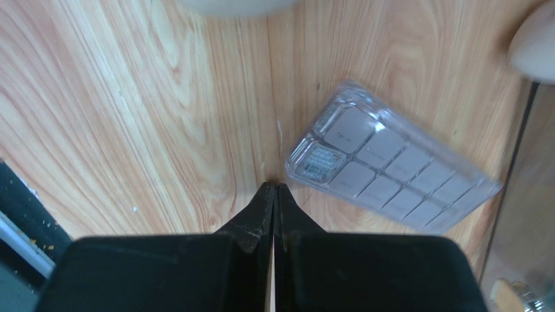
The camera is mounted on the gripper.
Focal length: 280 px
Operator: Work out how far the grey-brown gridded palette near column 390, row 175 is from the camera's viewpoint. [centimeters] Roughly is fine. Don't guess: give "skip" if it isn't shown.
Robot: about 15 cm
Operator: What distance is the spot at pixel column 72, row 14 from the camera at (centimeters)? Roughly is fine.
Robot: about 9 cm
Operator: How far is the spot at pixel column 134, row 158 to the spot at pixel column 406, row 149 (centimeters)? Roughly is fine.
Robot: about 13 cm
